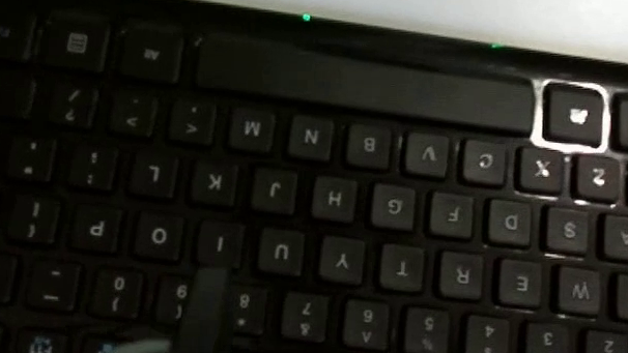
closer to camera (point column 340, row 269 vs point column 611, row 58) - Point column 340, row 269
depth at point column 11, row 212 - 230 mm
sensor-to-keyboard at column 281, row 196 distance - 241 mm
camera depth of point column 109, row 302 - 227 mm
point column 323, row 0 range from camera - 273 mm
